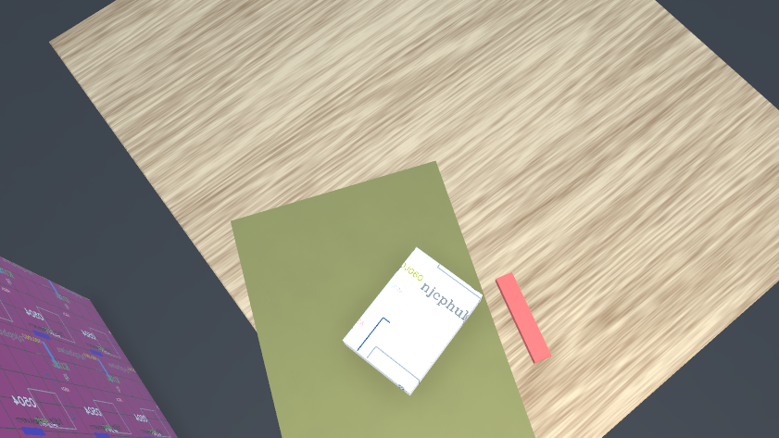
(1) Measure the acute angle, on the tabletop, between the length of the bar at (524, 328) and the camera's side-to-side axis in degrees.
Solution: 68 degrees
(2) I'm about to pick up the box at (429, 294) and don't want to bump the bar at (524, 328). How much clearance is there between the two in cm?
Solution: 2.9 cm
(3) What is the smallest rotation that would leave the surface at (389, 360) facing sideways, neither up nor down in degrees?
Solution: 90 degrees
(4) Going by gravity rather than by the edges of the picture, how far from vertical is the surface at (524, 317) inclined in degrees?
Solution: 90 degrees
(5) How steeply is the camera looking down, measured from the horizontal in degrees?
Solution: 70 degrees
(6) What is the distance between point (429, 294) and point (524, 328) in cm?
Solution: 12.5 cm
